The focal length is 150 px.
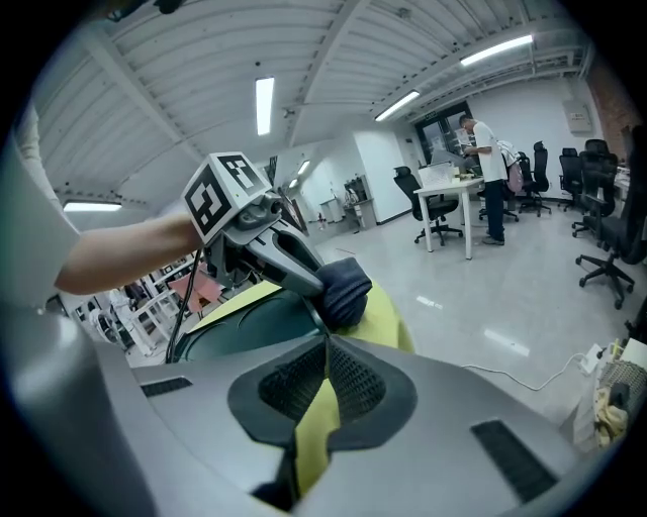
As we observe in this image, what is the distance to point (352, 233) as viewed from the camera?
386.7 centimetres

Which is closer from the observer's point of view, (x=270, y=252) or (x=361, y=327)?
(x=270, y=252)

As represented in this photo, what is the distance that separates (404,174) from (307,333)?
249.6 cm

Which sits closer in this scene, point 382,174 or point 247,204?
point 247,204

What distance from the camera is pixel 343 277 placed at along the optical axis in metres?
0.180

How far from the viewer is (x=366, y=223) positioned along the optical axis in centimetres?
372.4

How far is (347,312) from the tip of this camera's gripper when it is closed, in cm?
7.8

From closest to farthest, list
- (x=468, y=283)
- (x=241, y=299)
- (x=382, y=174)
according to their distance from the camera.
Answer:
(x=241, y=299)
(x=468, y=283)
(x=382, y=174)

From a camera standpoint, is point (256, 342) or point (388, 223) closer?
point (256, 342)

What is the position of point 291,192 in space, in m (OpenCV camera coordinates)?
(-1.376, -2.714, 5.525)

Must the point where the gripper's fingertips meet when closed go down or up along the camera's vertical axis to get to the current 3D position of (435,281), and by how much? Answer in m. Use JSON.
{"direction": "down", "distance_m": 0.120}

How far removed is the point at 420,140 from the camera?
373.1 centimetres

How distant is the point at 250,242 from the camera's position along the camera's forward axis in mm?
149

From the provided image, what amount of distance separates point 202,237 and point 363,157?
13.378 ft

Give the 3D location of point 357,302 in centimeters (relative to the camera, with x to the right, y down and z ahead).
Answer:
(3.6, 4.8, 17.9)

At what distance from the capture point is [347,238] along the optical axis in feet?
11.844

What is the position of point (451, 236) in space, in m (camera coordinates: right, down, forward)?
(1.767, -0.366, 1.815)

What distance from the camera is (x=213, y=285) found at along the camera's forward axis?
209.5cm

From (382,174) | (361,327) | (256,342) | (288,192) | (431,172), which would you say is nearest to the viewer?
(256,342)

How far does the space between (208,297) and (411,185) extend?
352.2cm

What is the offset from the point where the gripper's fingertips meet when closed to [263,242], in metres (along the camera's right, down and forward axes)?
(-0.064, -0.075, 0.056)

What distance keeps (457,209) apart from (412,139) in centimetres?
293.7

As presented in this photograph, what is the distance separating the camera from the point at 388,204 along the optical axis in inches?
144.19

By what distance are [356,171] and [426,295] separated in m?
3.529

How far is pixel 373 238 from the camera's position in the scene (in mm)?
2940

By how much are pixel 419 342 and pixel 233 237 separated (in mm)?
1098

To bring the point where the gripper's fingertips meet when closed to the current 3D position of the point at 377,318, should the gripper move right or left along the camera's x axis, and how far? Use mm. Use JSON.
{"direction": "right", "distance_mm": 86}
